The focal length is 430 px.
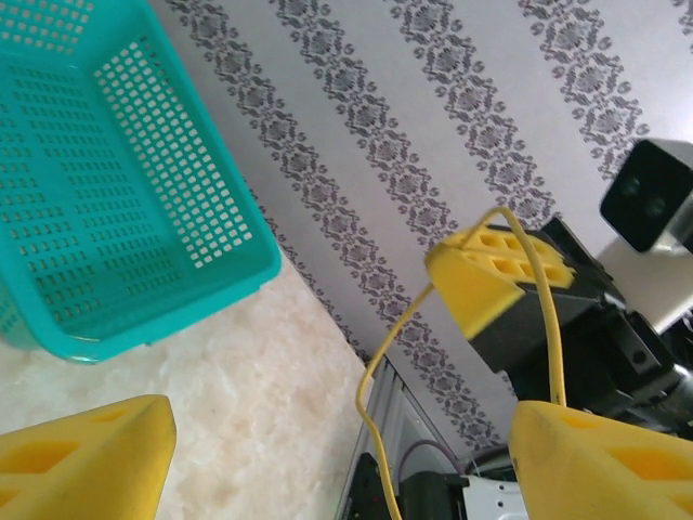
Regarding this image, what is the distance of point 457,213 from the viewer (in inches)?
25.52

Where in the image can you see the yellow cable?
(554,337)

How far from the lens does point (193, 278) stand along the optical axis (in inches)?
18.60

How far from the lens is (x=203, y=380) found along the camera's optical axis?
1.437 feet

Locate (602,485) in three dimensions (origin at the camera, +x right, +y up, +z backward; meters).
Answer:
(0.040, -0.034, -0.064)

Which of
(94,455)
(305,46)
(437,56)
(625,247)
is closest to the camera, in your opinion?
(94,455)

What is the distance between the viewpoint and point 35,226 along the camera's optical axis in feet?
1.187

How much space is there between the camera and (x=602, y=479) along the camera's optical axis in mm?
64

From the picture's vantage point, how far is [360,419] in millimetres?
640

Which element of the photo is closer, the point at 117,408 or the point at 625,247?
the point at 117,408

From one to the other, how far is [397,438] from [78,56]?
0.687 meters

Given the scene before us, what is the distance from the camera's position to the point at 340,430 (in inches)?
23.15

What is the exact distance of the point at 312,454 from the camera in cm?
52.2

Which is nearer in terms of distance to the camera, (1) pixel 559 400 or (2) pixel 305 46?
(1) pixel 559 400

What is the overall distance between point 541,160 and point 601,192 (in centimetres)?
9.2

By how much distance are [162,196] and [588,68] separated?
0.538 m

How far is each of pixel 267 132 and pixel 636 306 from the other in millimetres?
585

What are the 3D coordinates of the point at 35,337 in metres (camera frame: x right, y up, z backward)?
(-0.168, -0.041, -0.233)
